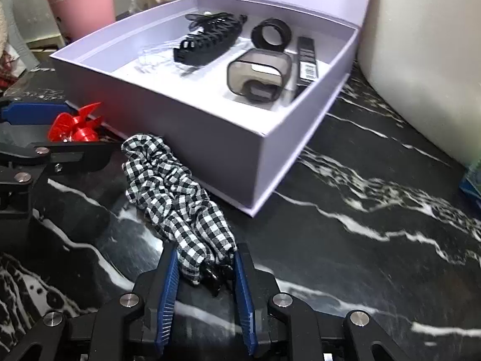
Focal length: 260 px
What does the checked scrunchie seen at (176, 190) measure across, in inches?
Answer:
roughly 1.4 inches
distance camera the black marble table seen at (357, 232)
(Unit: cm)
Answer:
roughly 13.2 centimetres
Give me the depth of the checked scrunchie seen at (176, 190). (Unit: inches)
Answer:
roughly 5.3 inches
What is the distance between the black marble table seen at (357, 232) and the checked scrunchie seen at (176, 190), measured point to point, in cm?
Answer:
roughly 10.8 centimetres
